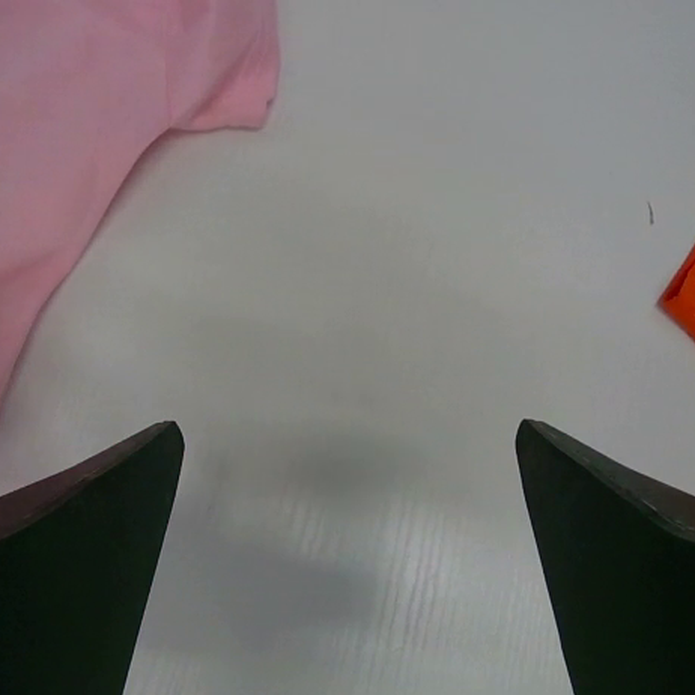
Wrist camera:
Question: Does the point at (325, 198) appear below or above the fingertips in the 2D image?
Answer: The point at (325, 198) appears above the fingertips in the 2D image.

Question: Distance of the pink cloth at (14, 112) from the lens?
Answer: Measured from the camera, the pink cloth at (14, 112) is 0.245 metres away.

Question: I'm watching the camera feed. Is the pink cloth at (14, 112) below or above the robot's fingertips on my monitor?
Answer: The pink cloth at (14, 112) appears above the robot's fingertips in the photo.

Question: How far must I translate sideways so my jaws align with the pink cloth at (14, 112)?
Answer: The left/right gap between the gripper fingers and the pink cloth at (14, 112) measures 0.141 metres left.

